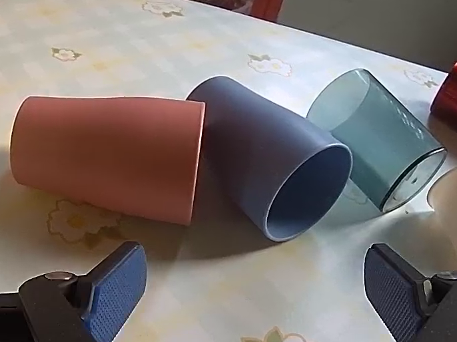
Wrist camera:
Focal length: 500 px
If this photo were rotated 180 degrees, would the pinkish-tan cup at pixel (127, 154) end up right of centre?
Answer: Yes
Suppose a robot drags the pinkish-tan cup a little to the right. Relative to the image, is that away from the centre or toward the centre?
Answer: Toward the centre
